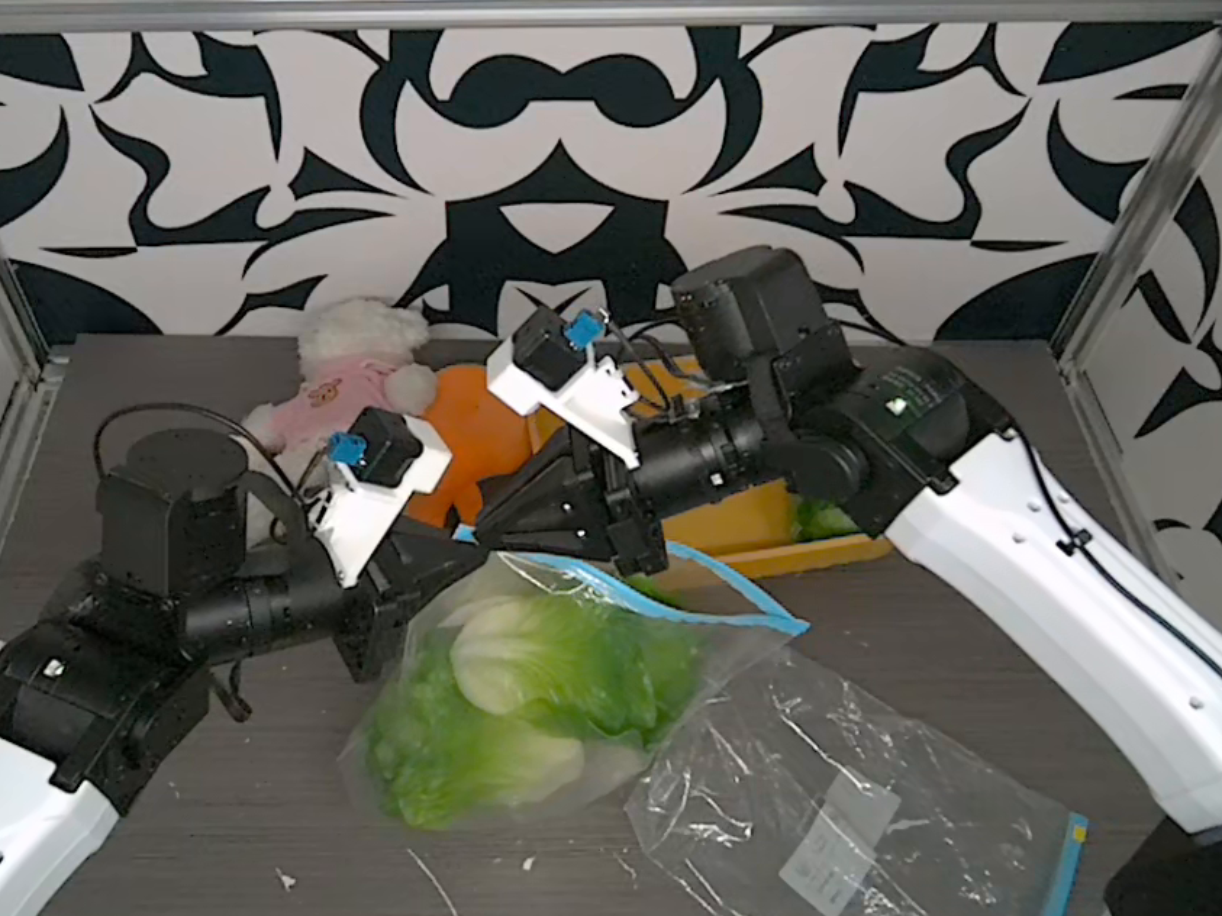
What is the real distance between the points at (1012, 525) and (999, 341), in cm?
89.1
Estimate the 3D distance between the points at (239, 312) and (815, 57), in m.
0.658
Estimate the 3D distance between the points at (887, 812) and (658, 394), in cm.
50.6
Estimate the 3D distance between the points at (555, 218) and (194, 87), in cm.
37.8
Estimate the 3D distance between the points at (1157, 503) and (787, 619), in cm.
66.8
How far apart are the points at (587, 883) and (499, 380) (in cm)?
48.0
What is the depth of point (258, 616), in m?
0.564
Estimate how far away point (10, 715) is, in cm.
48.4
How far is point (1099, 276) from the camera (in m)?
1.189
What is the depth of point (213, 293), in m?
1.216
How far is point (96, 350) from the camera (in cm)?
124.1
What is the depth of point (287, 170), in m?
1.103
